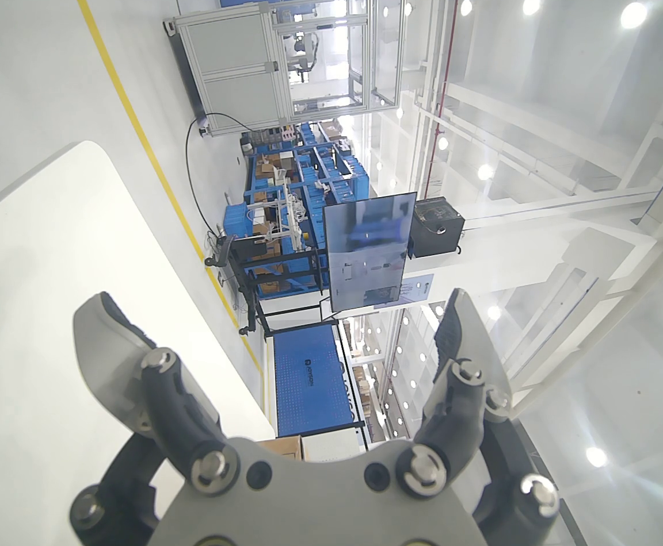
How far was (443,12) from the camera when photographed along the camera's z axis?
4.220m

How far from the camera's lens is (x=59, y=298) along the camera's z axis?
19.9 centimetres

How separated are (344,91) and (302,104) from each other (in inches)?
29.65

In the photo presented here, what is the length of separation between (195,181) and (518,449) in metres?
2.677

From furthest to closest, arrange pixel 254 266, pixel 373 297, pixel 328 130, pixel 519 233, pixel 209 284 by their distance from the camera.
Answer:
1. pixel 328 130
2. pixel 519 233
3. pixel 373 297
4. pixel 254 266
5. pixel 209 284

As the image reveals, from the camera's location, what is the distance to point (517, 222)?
3.944m

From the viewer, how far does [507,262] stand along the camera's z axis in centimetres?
402.0

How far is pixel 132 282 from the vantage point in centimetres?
30.3

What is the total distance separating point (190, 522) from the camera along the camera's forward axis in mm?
46

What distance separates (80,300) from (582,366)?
19.508 feet

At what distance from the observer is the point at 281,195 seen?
12.046 feet

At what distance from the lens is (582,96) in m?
3.345

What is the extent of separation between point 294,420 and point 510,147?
16.325ft

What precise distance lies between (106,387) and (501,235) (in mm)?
4643

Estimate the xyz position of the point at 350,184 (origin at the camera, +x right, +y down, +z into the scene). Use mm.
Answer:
(270, -1282, 4053)

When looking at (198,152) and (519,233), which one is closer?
(198,152)

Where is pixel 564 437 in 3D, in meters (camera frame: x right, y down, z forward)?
(3.740, 2.622, 4.198)

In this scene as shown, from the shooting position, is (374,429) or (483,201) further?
(374,429)

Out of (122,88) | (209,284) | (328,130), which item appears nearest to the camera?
(122,88)

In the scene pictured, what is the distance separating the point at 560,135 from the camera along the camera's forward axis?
3.661 m

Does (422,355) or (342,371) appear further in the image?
(422,355)

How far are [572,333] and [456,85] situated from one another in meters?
4.386

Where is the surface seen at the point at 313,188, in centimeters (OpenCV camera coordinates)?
(-25.3, -121.6, 398.1)
